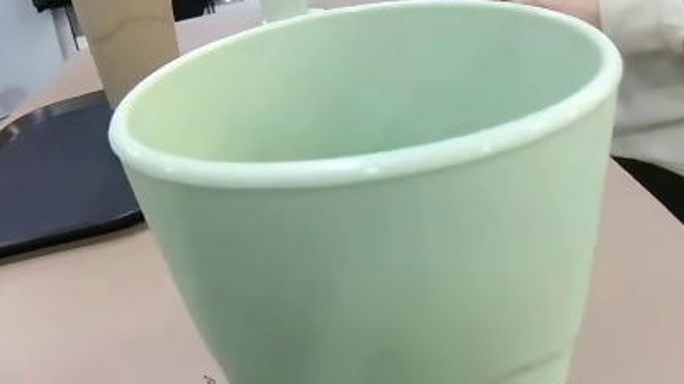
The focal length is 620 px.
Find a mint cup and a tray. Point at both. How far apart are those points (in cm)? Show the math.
Mint cup: at (369, 184), depth ≈ 6.8 cm
Tray: at (44, 186), depth ≈ 47.4 cm
Difference across the image ≈ 29.5 cm
Depth difference = 47.4 - 6.8 = 40.6 cm
Straight-line distance = √(difference across the image² + depth difference²) = √(29.5² + 40.6²) = 50.2 cm
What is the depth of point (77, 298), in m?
0.330
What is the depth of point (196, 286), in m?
0.086
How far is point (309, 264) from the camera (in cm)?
7.4
